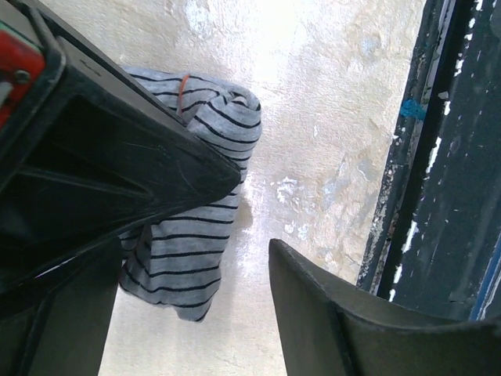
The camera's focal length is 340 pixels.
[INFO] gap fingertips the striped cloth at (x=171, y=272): 2.2 cm
